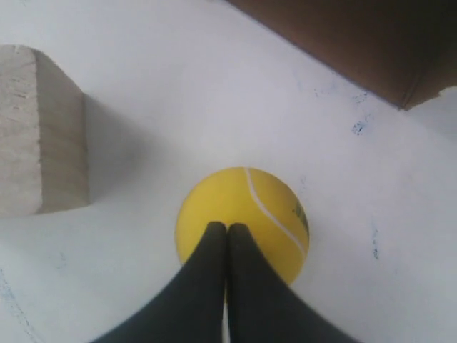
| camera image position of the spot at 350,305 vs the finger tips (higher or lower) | lower |
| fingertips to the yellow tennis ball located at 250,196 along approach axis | 1.0 cm |
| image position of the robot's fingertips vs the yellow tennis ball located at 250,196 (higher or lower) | lower |
